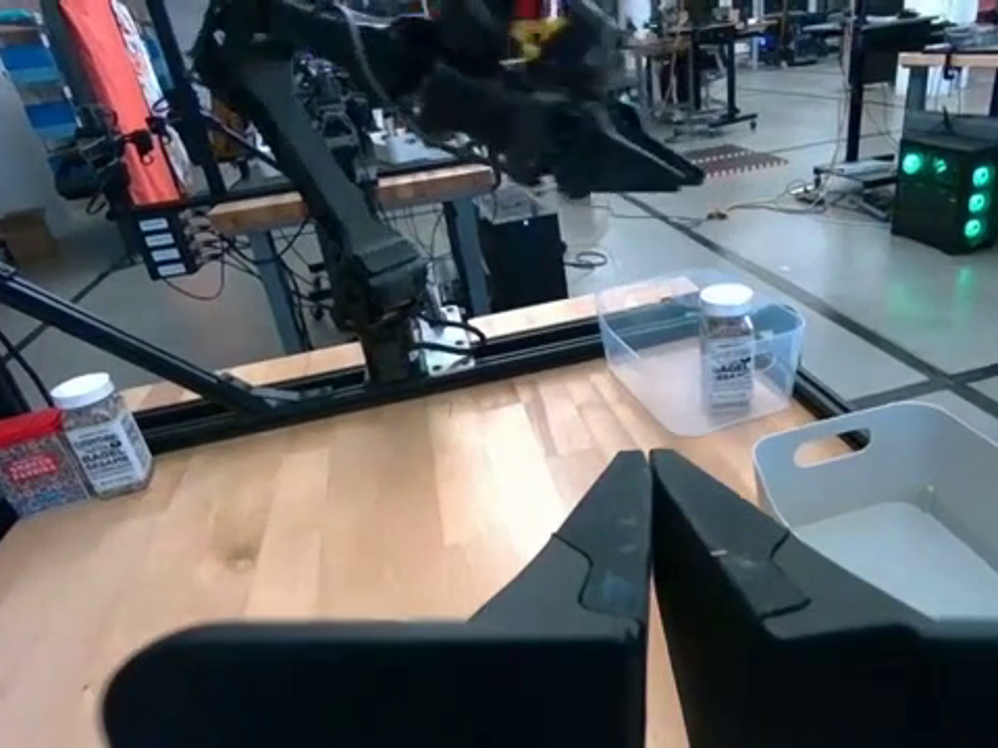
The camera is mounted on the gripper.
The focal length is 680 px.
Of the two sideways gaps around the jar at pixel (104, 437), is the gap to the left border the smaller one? yes
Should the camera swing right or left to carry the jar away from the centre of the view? right
